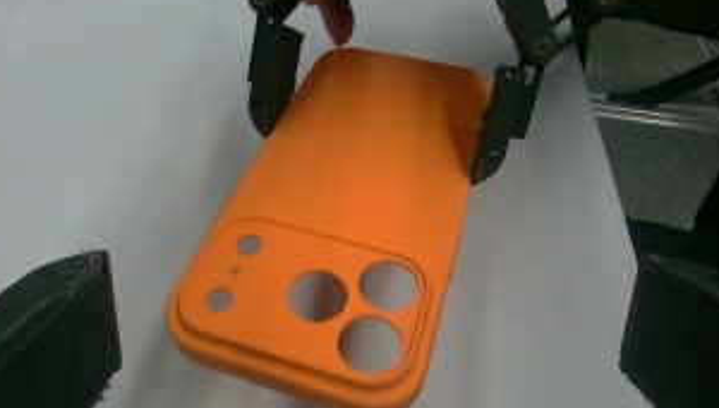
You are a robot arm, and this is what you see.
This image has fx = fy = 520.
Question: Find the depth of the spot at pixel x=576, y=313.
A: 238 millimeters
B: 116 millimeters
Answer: A

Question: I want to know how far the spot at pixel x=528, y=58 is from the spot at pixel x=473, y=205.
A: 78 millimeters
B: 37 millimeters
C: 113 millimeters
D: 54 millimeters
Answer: C

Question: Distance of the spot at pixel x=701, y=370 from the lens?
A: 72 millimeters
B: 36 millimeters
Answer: A

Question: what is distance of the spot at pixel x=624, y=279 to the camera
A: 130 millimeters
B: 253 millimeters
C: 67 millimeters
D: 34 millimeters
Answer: B

